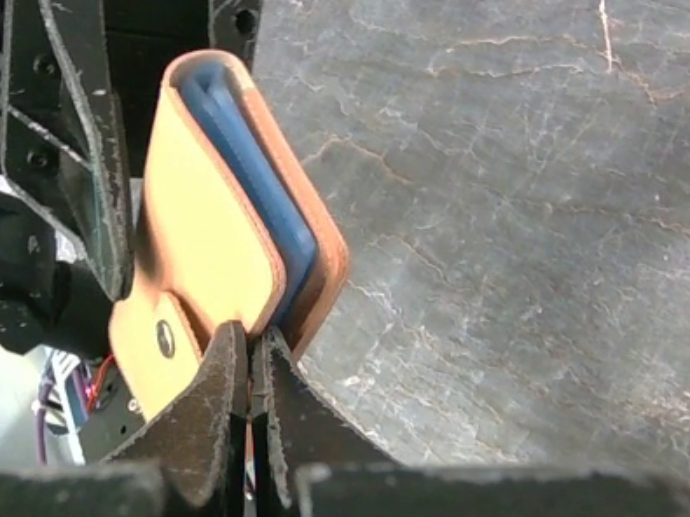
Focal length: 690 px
Please verify whether the lens is less than 20 centimeters from point (119,138).
Yes.
Please verify whether the lens is less than 80 centimeters from point (533,220).
Yes.
Please verify whether the lens is less than 80 centimeters from point (393,14).
Yes.
Please verify whether the lens is less than 60 centimeters from point (378,434).
Yes.
Please verify whether the lens is less than 50 centimeters from point (163,23).
Yes.
